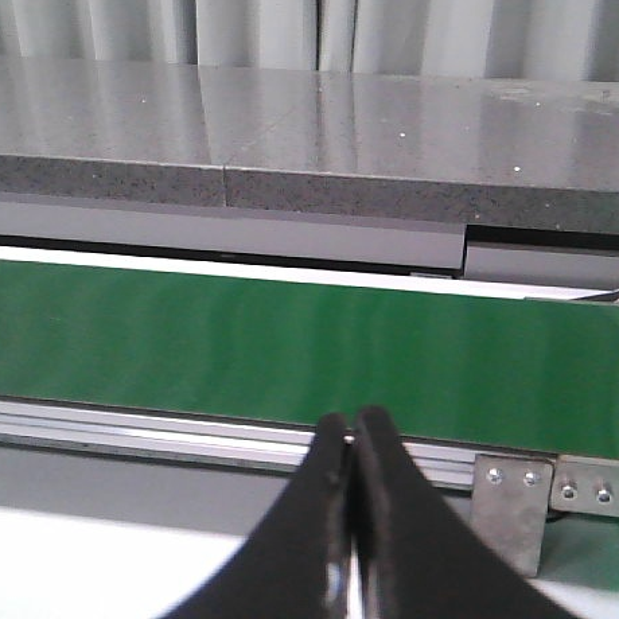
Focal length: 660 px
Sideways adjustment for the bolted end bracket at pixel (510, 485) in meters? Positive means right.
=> 0.069
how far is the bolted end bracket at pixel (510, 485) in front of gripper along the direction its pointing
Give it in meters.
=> 0.149
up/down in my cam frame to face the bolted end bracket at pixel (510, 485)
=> down
